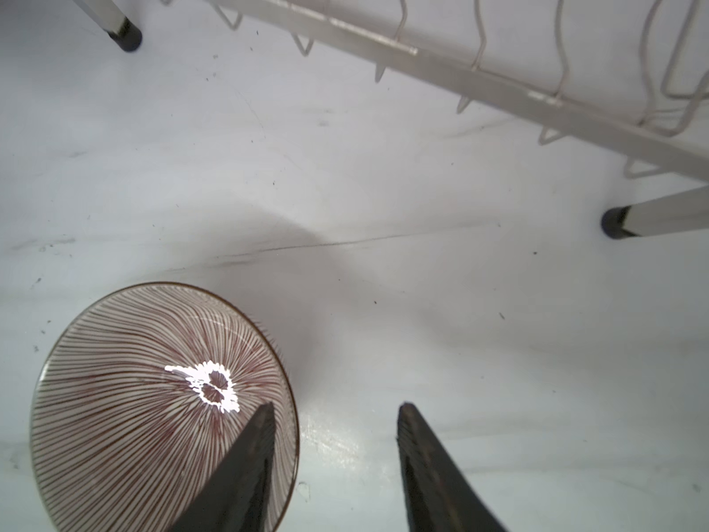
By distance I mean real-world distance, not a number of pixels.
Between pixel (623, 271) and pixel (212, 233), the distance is 231 mm.
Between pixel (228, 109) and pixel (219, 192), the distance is 48 mm.
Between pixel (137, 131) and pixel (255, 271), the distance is 112 mm.
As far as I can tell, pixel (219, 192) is 173 mm from the camera.
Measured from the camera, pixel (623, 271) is 171 mm away.
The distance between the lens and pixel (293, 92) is 171 mm.
